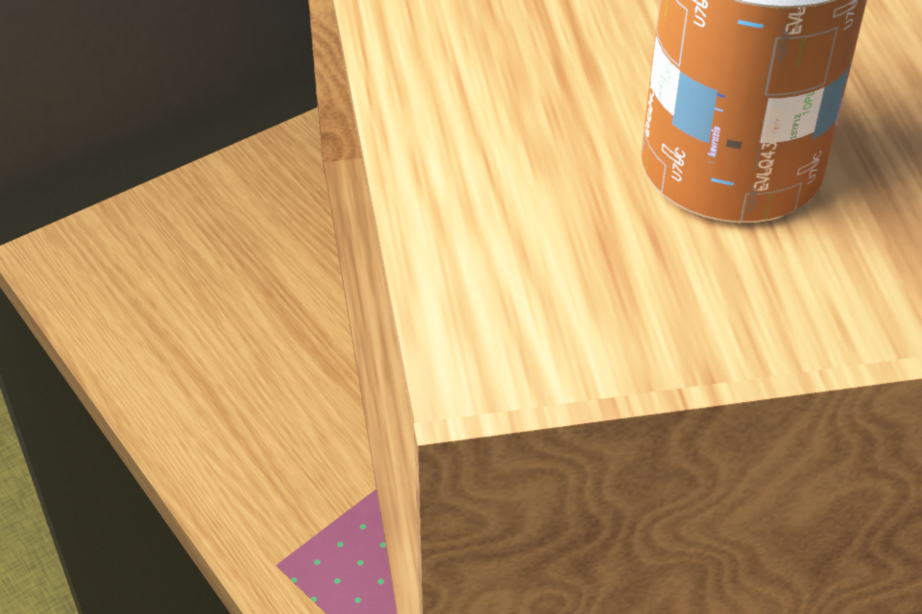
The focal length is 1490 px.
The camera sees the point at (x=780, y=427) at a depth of 0.54 meters.
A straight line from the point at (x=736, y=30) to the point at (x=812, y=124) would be 0.06 meters long.
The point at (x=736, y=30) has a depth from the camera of 0.52 meters.
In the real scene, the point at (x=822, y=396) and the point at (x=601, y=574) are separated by 0.12 meters, point to point.
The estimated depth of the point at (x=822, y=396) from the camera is 0.53 meters.
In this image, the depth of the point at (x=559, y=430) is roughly 0.52 meters.
